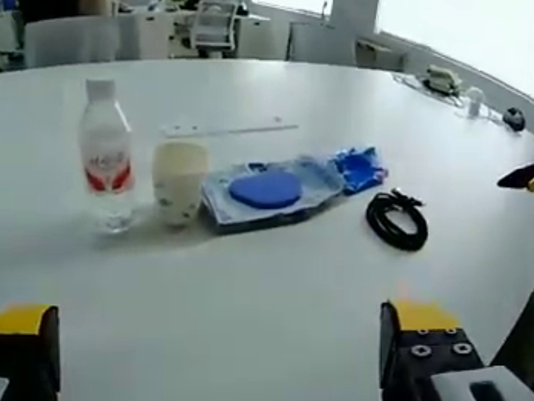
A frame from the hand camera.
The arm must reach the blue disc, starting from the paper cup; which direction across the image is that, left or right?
right

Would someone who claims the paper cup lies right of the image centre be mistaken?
yes

